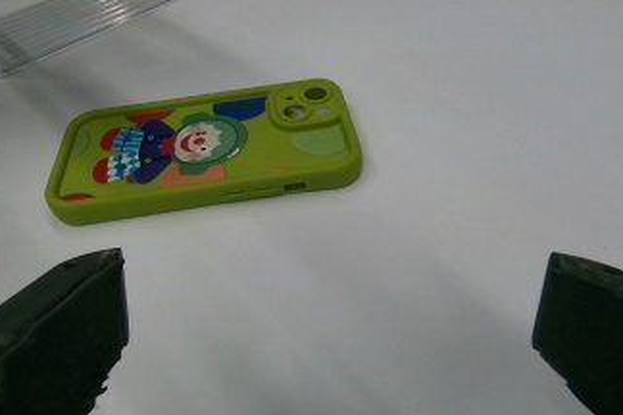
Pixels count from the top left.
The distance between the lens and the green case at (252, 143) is 8 inches.
